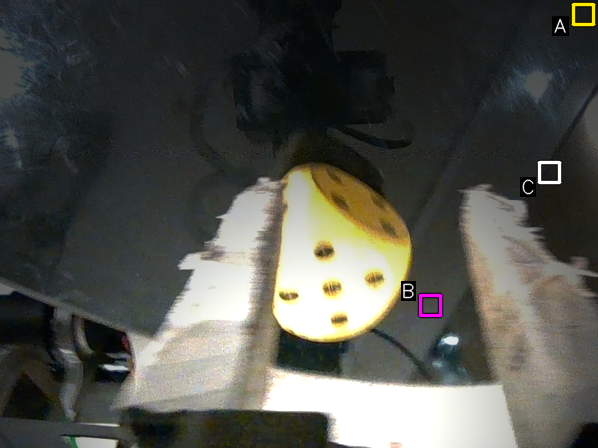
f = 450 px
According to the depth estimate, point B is 23.1 centimetres from the camera.
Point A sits 16.4 centimetres from the camera.
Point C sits 19.7 centimetres from the camera.
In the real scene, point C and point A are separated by 6.7 centimetres, point to point.
